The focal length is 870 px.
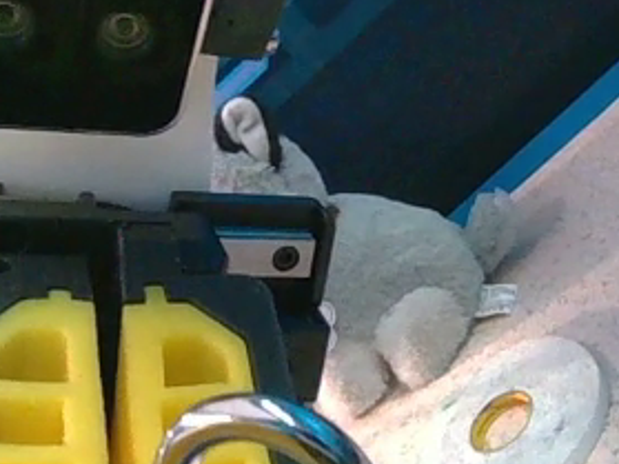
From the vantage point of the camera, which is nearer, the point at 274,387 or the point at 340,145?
the point at 274,387

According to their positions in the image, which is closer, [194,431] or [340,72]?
[194,431]

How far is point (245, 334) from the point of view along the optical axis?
0.143 meters

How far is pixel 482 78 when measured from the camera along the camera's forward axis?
75.0 centimetres

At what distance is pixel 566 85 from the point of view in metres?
0.763

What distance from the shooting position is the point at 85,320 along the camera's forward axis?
136 mm

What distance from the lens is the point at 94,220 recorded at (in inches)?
6.09

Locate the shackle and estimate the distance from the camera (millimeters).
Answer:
(274, 436), 88 millimeters

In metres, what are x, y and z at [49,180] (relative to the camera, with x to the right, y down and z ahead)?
(-0.049, -0.010, 0.163)

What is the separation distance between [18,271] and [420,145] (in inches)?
25.22

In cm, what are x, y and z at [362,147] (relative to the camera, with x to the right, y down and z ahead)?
(4.6, -7.3, 75.3)

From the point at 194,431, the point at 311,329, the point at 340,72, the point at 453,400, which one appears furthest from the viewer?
the point at 340,72

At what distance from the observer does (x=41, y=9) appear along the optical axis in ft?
0.416

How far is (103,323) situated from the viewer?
0.151m

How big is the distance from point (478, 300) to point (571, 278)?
0.065 m

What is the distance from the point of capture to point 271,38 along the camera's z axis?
0.506 ft

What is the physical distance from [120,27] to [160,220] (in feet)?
0.131

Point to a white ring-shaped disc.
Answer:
(518, 429)

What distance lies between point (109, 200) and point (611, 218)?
0.464 m
